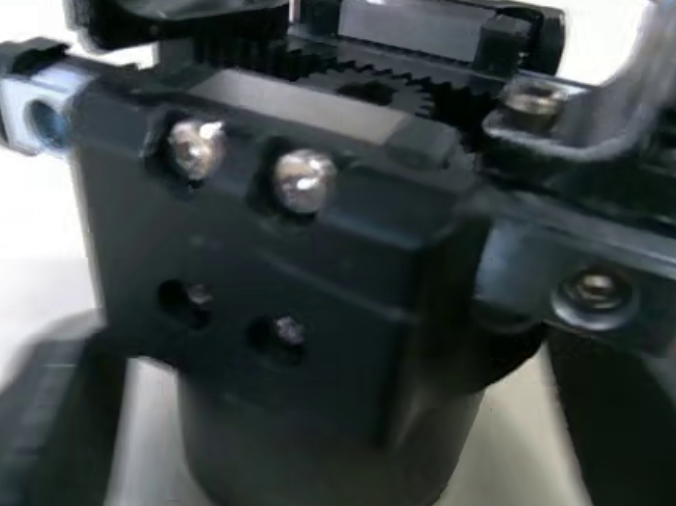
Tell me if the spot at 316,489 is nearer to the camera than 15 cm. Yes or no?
Yes
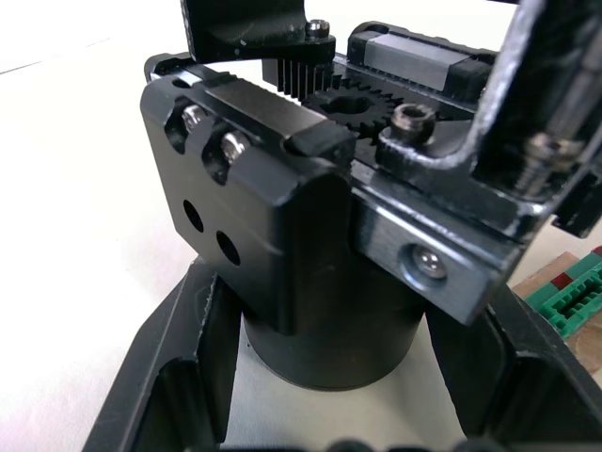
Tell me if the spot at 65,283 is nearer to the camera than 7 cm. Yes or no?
No
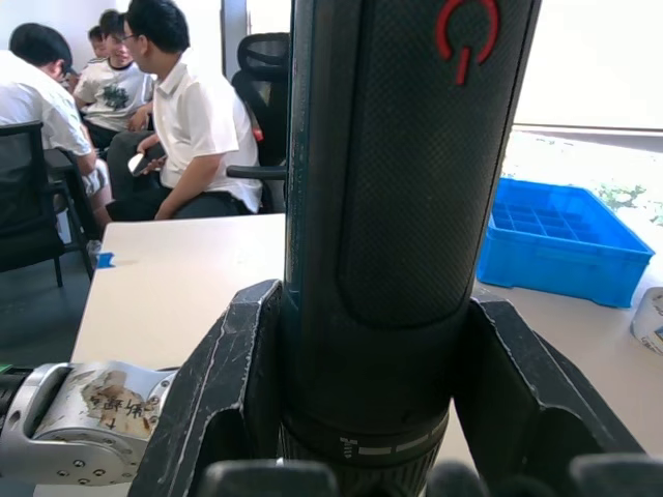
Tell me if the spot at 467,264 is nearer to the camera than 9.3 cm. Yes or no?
Yes
